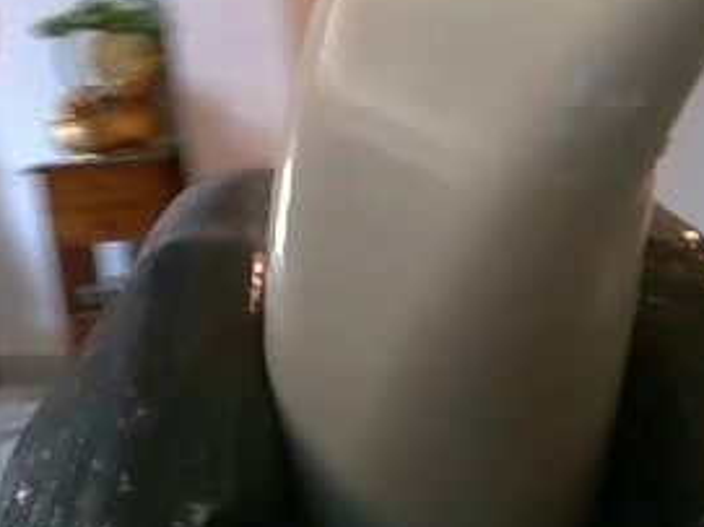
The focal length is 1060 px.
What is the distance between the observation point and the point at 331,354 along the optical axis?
0.06 m

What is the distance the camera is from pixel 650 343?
0.06 meters

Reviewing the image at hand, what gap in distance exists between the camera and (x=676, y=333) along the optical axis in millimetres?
61

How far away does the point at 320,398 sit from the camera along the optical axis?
6.1 cm

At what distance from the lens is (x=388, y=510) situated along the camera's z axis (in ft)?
0.20

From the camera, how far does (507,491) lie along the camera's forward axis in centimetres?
6.2

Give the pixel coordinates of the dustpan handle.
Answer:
(544, 99)

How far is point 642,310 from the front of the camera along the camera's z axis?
62mm

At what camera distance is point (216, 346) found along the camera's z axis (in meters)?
0.06
